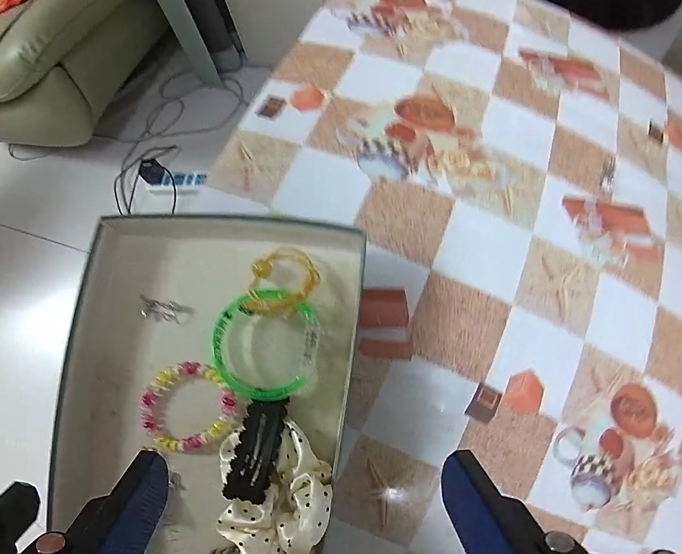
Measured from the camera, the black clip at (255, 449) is 0.250 meters away.
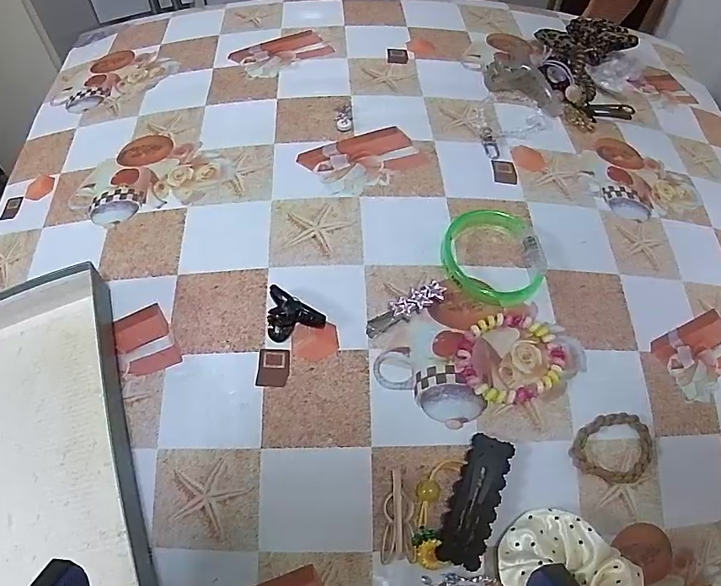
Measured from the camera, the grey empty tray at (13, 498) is 0.266 meters away.
